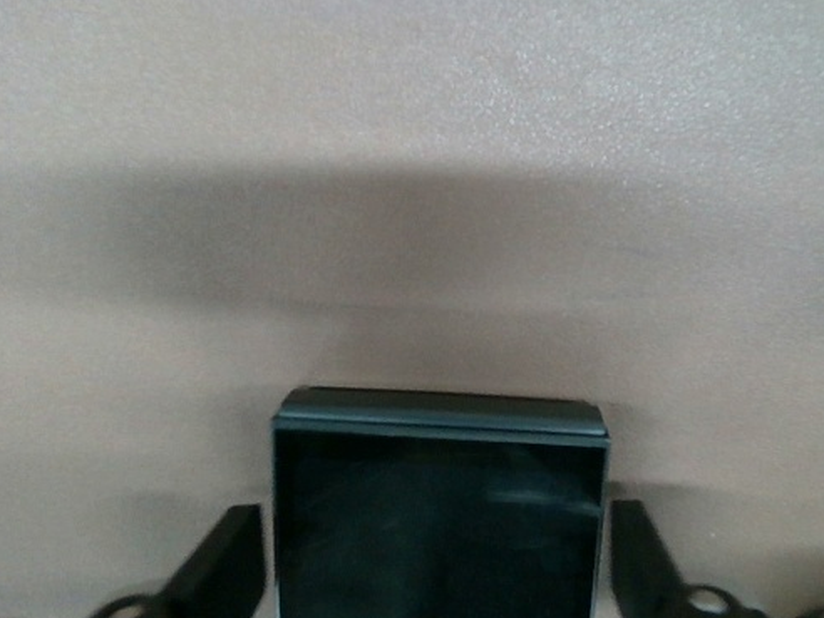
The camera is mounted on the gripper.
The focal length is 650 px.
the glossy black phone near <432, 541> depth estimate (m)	0.134
